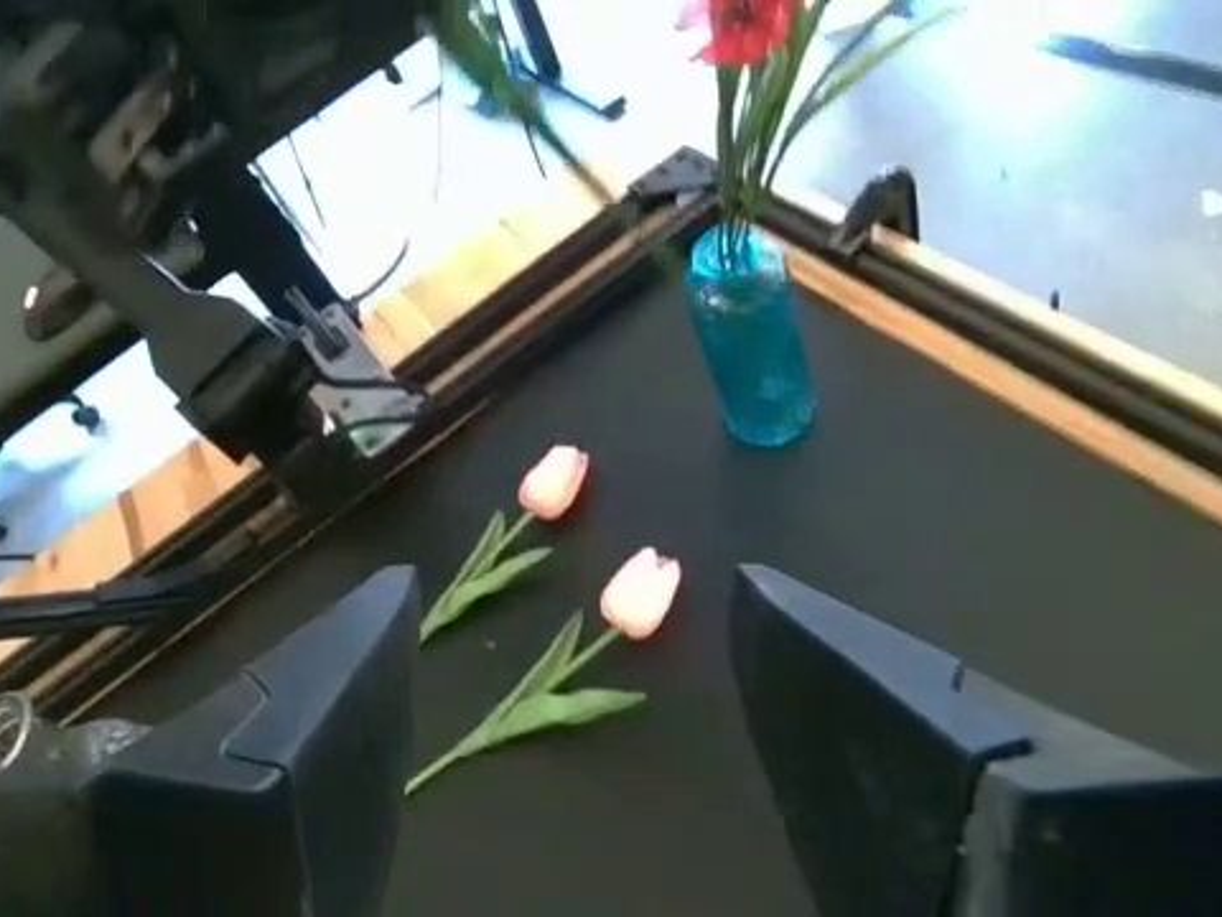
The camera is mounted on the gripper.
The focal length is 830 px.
<question>Judging from the image, how far is the green leaf at (546, 711) from the bloom at (637, 597) in cm?</question>
<answer>Approximately 7.7 cm.</answer>
<question>4.4 cm wide hole, the bloom at (637, 597) pass or not</question>
<answer>Yes.</answer>
